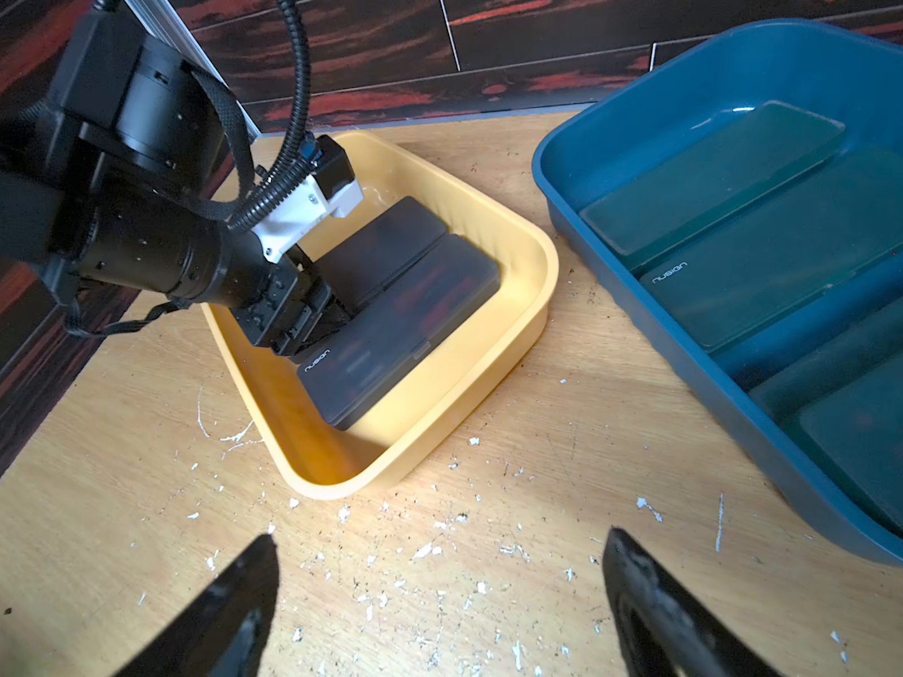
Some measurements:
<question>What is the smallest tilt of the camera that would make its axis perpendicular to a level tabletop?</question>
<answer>34°.</answer>
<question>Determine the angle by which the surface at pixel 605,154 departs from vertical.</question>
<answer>15°.</answer>
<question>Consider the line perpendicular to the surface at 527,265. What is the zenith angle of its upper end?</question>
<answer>83°.</answer>
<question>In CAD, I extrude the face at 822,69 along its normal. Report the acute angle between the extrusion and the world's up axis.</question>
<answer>82°.</answer>
